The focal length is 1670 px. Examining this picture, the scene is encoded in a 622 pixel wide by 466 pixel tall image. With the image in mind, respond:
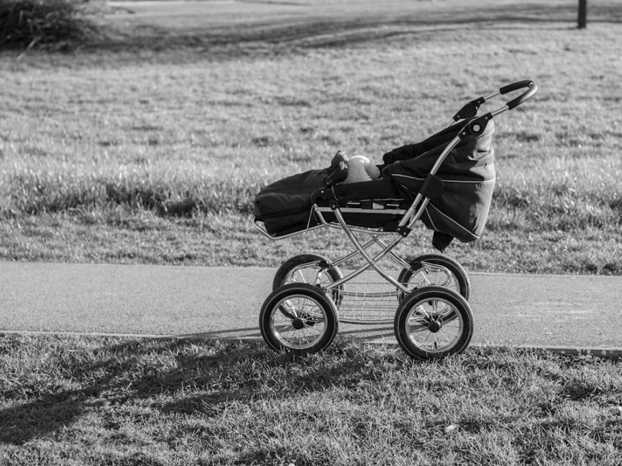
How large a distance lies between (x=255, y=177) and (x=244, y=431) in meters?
9.54

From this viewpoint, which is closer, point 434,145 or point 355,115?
point 434,145

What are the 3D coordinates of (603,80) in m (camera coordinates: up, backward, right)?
(2.98, -32.64, 5.71)

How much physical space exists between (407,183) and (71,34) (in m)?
34.0

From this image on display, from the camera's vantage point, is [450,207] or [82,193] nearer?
[450,207]

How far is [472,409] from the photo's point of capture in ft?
27.2

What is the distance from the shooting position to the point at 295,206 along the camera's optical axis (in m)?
9.45

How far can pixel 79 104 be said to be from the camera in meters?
30.5

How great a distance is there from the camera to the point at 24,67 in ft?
123

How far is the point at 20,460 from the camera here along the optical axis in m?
7.62

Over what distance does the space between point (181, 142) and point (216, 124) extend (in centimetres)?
239

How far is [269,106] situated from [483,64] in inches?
309

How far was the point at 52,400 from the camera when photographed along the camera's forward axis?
8.79 m

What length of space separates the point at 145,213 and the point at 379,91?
1605 centimetres

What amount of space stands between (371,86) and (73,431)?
24.7 meters

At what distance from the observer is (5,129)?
25888 millimetres

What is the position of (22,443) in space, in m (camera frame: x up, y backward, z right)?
(-0.99, -7.90, -1.36)

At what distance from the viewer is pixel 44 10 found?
133 ft

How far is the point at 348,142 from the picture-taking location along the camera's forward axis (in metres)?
24.0

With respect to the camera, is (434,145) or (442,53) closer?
(434,145)

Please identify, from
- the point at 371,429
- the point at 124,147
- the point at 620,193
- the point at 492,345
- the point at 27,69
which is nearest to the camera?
the point at 371,429

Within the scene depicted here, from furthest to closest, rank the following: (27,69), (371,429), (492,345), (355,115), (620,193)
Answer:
(27,69)
(355,115)
(620,193)
(492,345)
(371,429)

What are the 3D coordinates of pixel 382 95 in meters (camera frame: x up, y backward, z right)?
(2.57, -31.13, 1.33)
